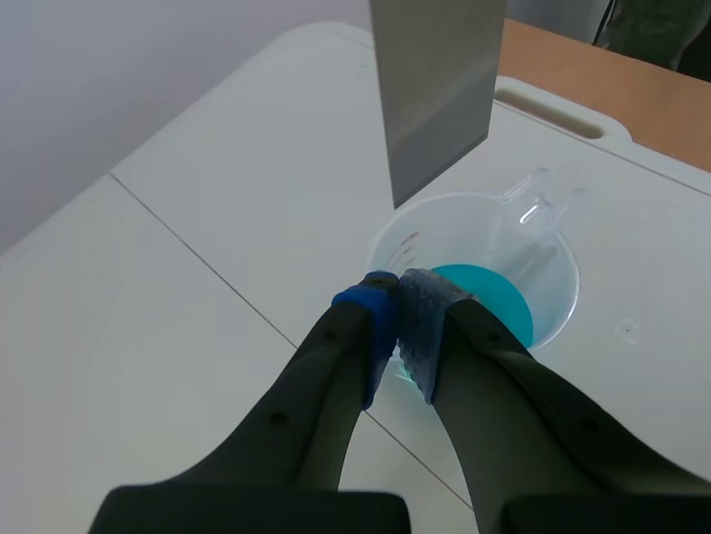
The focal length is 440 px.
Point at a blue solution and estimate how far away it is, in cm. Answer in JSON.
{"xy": [492, 289], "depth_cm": 25.4}
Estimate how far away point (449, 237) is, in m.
0.247
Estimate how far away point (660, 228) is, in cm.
28.2
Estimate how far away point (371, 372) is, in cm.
11.4
